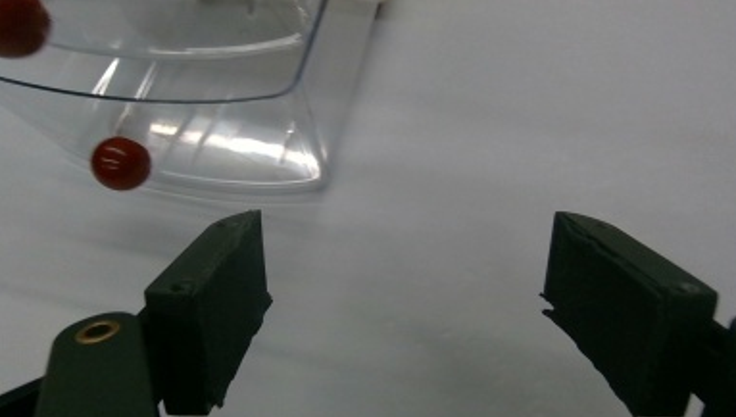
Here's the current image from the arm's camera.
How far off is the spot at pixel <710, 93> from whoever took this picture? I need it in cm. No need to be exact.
19cm
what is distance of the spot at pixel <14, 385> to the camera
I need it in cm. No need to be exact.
13cm
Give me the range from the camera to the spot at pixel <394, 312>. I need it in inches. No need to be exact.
5in
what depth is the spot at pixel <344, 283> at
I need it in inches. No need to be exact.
6in
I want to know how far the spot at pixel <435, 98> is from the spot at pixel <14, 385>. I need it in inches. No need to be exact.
7in
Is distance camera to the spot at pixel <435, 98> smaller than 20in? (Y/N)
Y
